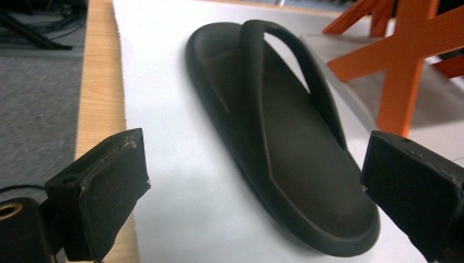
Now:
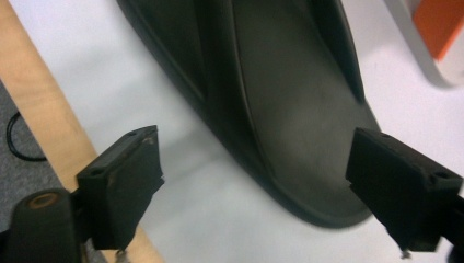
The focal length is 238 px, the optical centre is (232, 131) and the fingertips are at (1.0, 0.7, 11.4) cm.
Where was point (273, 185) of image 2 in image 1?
[275, 191]
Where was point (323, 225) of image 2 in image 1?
[324, 246]
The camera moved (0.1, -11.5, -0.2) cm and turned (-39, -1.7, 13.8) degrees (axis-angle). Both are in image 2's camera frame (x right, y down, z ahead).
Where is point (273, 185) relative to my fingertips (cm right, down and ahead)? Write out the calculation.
Same point in image 1: (275, 191)
Lens distortion: small
With the camera's turn undone = (275, 191) rotated by (39, 1.7, -13.8) degrees = (279, 7)
Shift in y = 7 - 185 = -178 px
Pixels from centre = 7 - 131 = -124 px
Depth = (focal length * move down - pixels from centre * move ahead) / shift = (238 * (-11.5) - (-124) * (-0.2)) / (-178) = (-2737 - 24.8) / (-178) = -2761.8 / (-178) = 15.5 cm
Right of the camera = (x - centre x) * depth / focal length = (273 - 232) * 15.5 / 238 = 2.7 cm
Down from the camera = (y - centre y) * depth / focal length = (185 - 131) * 15.5 / 238 = 3.5 cm
Offset = (right, down, depth) - fingertips = (2.7, 3.5, 15.5) - (1.0, 0.7, 11.4) = (1.7, 2.8, 4.1) cm
Between the fingers? no
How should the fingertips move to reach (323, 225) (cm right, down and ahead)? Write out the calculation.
Same point in image 1: (324, 246)
Lens distortion: small
With the camera's turn undone = (324, 246) rotated by (39, 1.7, -13.8) degrees = (332, 52)
Shift in y = 52 - 225 = -173 px
Pixels from centre = 52 - 131 = -79 px
Depth = (focal length * move down - pixels from centre * move ahead) / shift = (238 * (-11.5) - (-79) * (-0.2)) / (-173) = (-2737 - 15.8) / (-173) = -2752.8 / (-173) = 15.9 cm
Right of the camera = (x - centre x) * depth / focal length = (323 - 232) * 15.9 / 238 = 6.1 cm
Down from the camera = (y - centre y) * depth / focal length = (225 - 131) * 15.9 / 238 = 6.3 cm
Offset = (right, down, depth) - fingertips = (6.1, 6.3, 15.9) - (1.0, 0.7, 11.4) = (5.1, 5.6, 4.5) cm
Between the fingers? no
